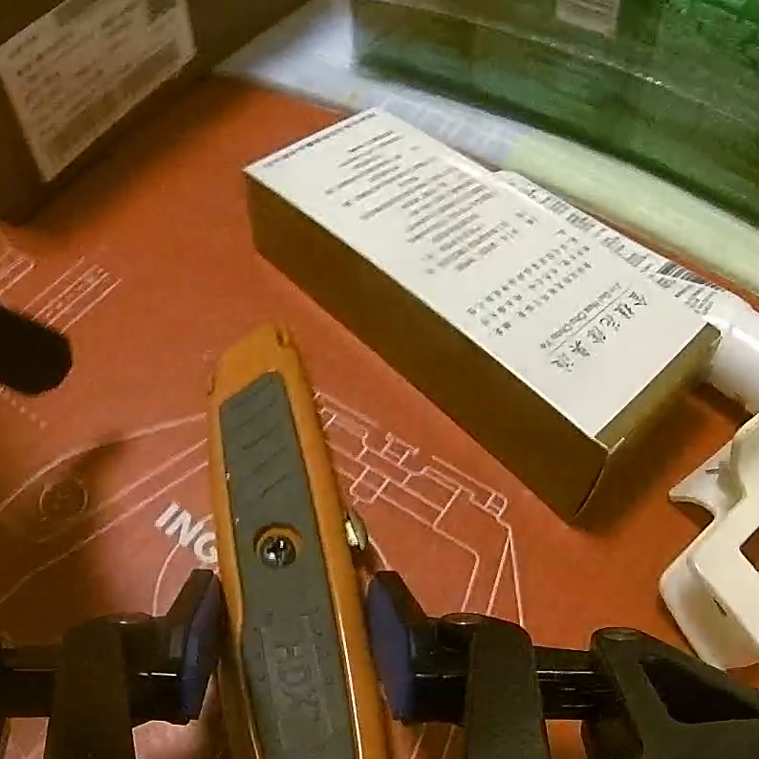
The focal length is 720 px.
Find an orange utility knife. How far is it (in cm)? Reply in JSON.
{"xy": [306, 715], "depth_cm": 11.8}
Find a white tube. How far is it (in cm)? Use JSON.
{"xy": [757, 357], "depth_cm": 17.6}
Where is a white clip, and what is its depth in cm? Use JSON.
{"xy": [730, 607], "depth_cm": 13.6}
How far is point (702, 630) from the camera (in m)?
0.151
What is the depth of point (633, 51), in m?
0.219
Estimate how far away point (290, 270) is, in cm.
23.3
